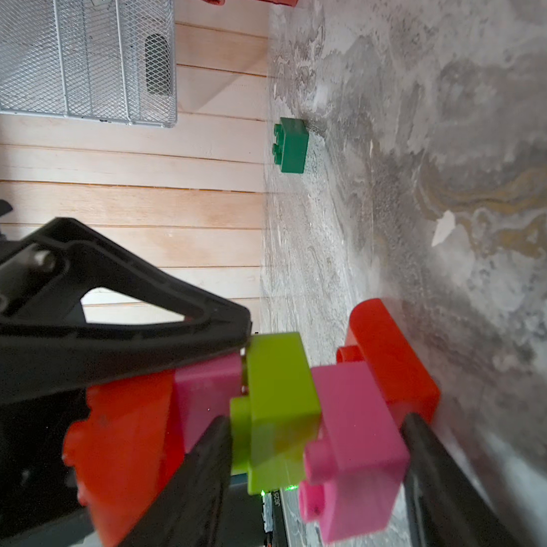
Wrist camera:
Viewing this image upside down (turned, not mirrored), which side of the lime green brick near x=274, y=417 is the pink brick near x=357, y=458 on, left or right? Left.
If you numbered the pink brick near x=357, y=458 and the lime green brick near x=274, y=417 from right to left, which would get number 1: the lime green brick near x=274, y=417 or the pink brick near x=357, y=458? The pink brick.
